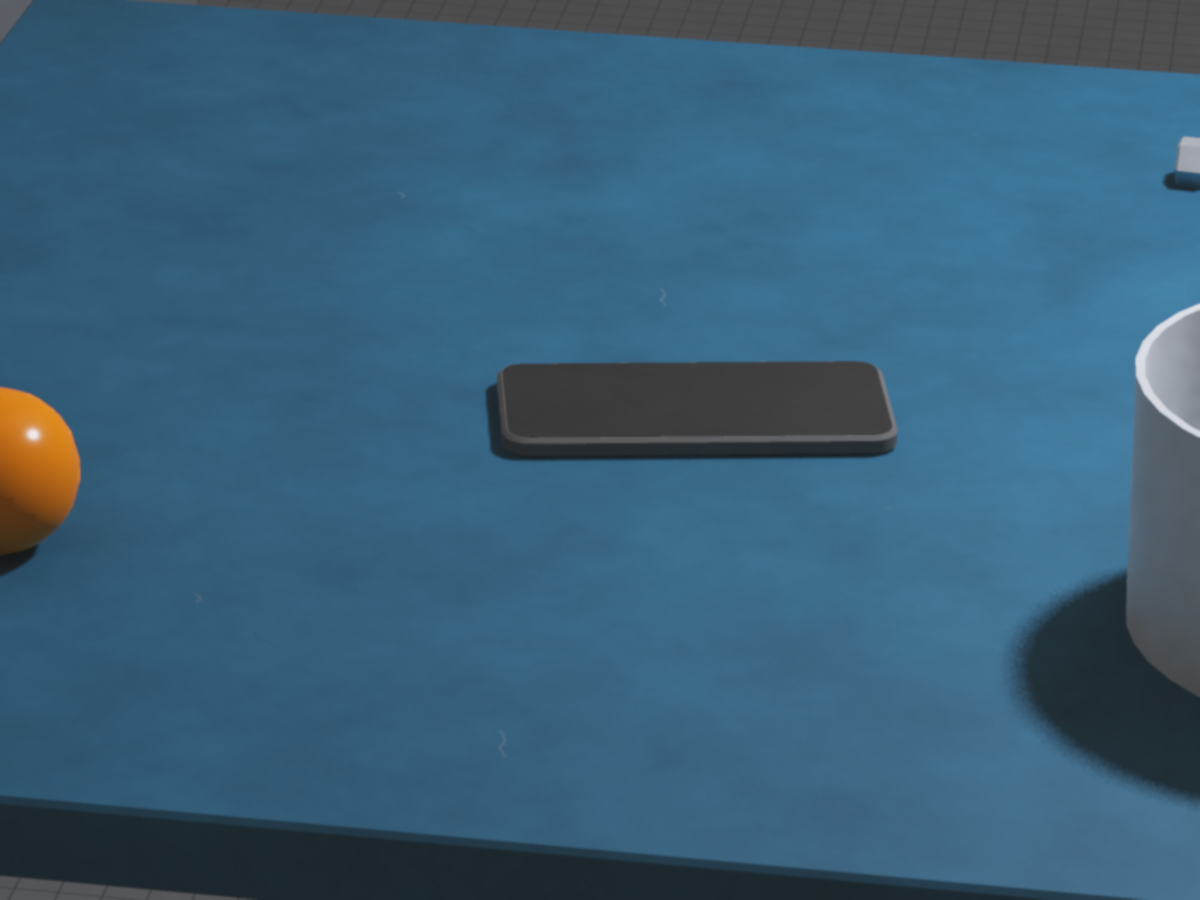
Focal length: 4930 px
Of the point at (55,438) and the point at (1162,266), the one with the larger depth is the point at (1162,266).
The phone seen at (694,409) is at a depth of 6.1 feet.
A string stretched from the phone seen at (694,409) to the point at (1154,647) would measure 0.8 feet.
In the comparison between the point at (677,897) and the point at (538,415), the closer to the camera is the point at (677,897).
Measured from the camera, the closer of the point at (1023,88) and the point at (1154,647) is the point at (1154,647).
